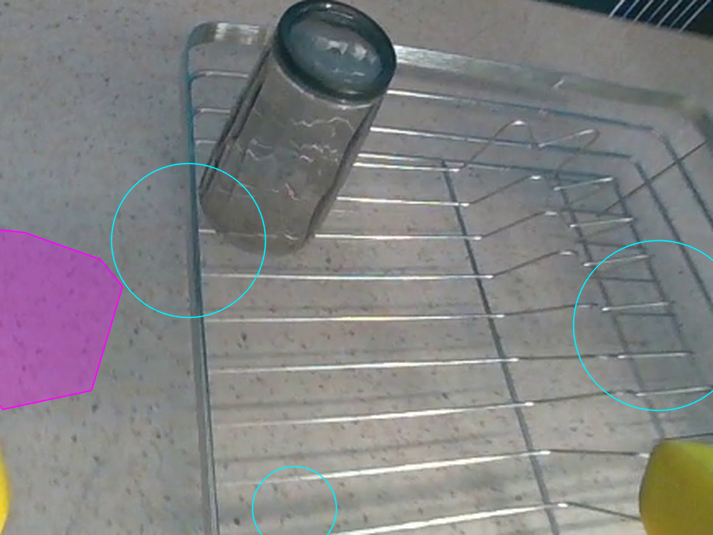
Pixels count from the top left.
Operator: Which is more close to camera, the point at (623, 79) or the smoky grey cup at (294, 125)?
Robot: smoky grey cup at (294, 125)
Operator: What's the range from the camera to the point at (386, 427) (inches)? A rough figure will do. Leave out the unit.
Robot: 16
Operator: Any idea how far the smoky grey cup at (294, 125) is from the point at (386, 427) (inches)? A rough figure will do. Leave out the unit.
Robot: 8
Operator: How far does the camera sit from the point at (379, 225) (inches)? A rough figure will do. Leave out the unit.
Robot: 19
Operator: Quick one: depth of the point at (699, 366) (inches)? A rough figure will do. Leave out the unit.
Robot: 21
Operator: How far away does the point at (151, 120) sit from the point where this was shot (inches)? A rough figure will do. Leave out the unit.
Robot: 17
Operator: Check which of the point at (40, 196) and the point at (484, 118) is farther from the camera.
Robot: point at (484, 118)
